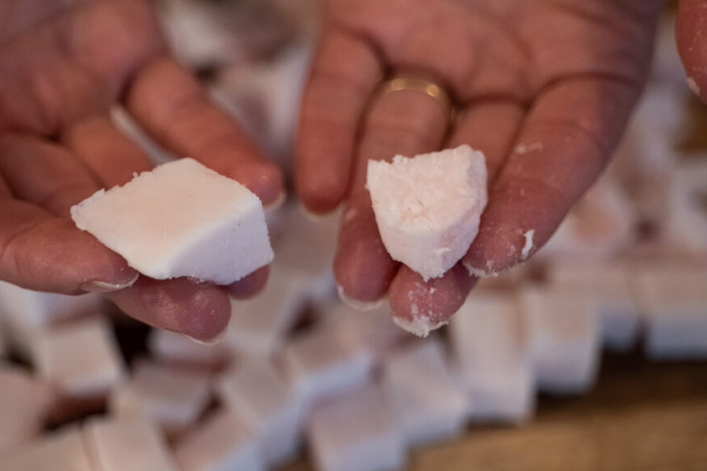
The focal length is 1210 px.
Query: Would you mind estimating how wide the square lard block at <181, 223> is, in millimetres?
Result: Roughly 26 millimetres.
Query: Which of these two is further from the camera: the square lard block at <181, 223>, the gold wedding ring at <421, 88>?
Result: The gold wedding ring.
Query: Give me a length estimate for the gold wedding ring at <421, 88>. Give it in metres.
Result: Roughly 0.019 metres.
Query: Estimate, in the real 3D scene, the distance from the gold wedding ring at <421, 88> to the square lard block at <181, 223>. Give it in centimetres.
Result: Roughly 9.6 centimetres.
